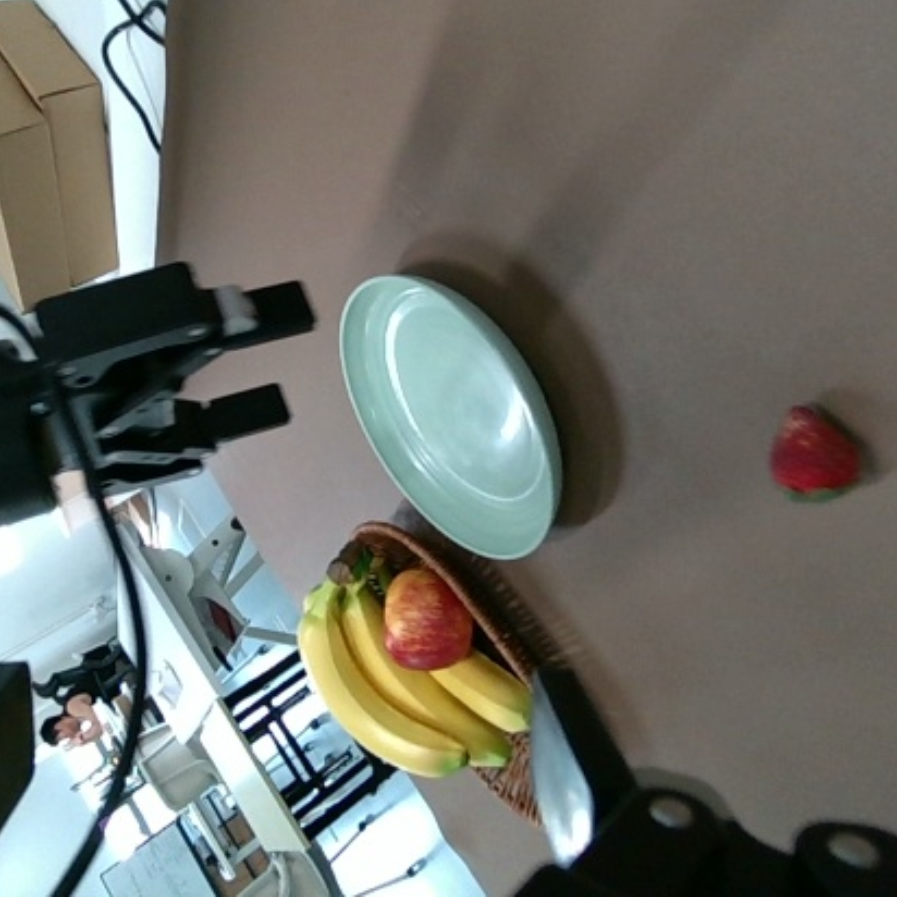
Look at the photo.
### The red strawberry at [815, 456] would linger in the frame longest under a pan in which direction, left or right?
right

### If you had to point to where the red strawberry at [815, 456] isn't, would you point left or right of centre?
left

